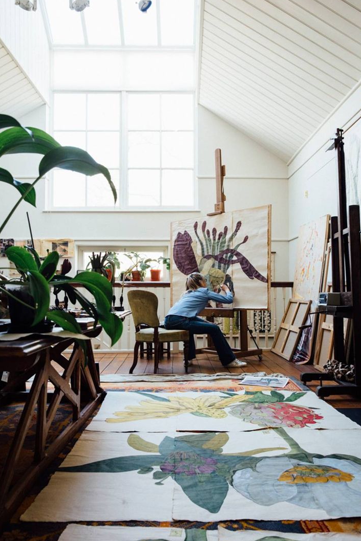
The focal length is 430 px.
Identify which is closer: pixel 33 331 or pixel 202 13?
pixel 33 331

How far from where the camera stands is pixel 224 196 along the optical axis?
4814 millimetres

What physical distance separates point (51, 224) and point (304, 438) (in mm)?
5709

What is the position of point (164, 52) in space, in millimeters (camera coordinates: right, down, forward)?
(-264, -3624, 7167)

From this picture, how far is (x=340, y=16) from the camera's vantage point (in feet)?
11.1

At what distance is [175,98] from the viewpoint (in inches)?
285

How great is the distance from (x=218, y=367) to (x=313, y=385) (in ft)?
3.61

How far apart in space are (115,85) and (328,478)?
6930mm

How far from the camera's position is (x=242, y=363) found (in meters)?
4.28

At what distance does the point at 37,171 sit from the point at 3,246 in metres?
1.31

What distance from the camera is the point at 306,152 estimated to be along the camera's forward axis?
566cm

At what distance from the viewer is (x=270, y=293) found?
4.34 metres

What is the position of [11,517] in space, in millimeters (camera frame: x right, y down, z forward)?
(-542, 789, 1385)

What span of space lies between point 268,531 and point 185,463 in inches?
21.9

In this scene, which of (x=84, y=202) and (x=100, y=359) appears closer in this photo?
(x=100, y=359)

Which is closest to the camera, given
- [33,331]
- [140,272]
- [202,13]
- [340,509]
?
[340,509]

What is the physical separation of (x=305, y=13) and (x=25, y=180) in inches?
191

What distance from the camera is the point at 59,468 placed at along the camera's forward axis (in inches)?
70.0

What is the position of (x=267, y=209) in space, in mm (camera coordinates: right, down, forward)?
(879, -620, 4367)

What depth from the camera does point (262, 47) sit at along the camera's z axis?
4.47 meters

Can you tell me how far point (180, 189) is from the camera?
23.7 ft

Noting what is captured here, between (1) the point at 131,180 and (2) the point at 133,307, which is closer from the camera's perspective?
(2) the point at 133,307

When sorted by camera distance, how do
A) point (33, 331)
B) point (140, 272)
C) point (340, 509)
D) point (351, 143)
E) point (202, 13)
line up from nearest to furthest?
point (340, 509), point (33, 331), point (351, 143), point (202, 13), point (140, 272)
